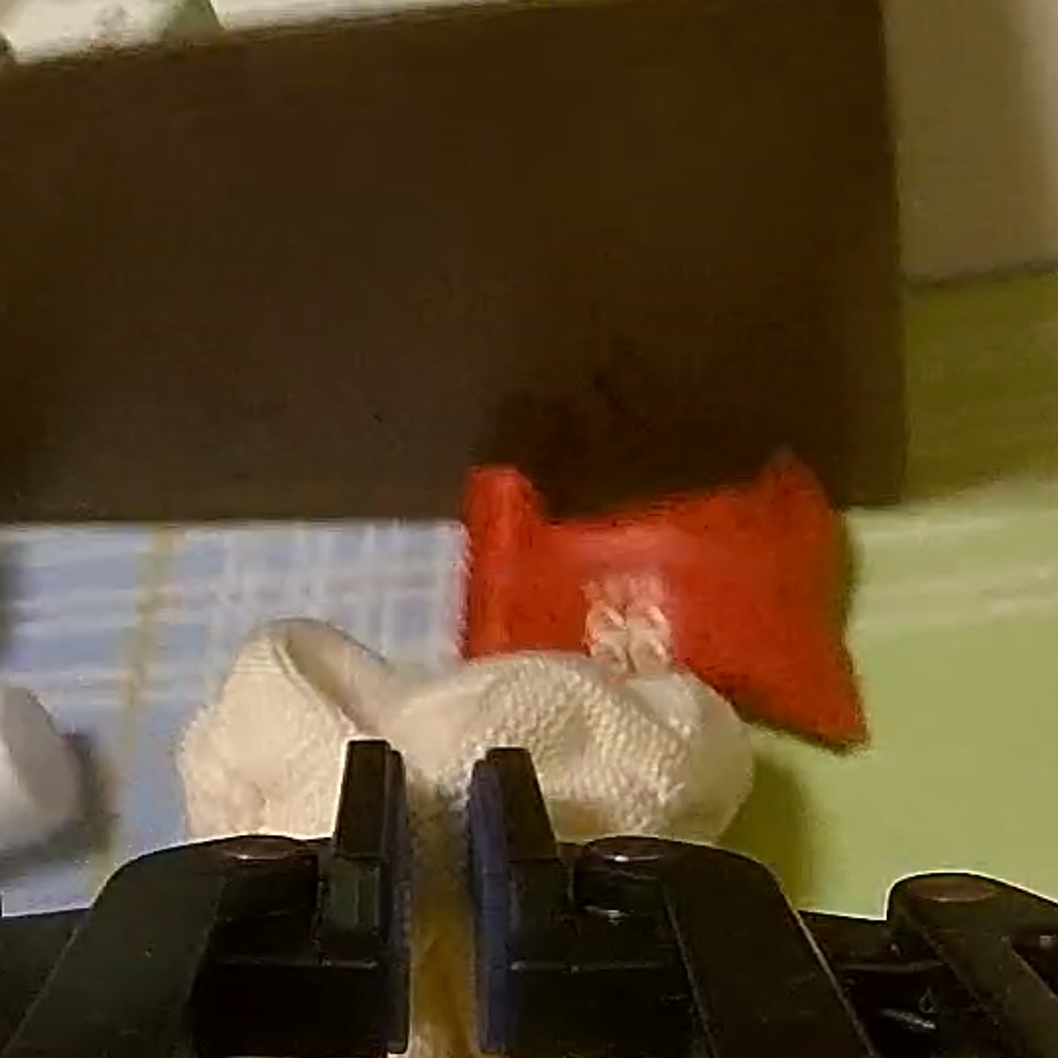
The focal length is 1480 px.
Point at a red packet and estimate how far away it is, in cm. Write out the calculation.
Location: (716, 582)
Endpoints: (463, 599), (842, 599)
Size in the image = 842 - 463 = 379 px
True size ≈ 6.4 cm
Depth = focal length · true size / size in the image = 1480 · 6.4 / 379 = 25.0 cm
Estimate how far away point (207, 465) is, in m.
0.277
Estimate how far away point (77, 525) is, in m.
0.306
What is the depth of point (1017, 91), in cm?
30.6
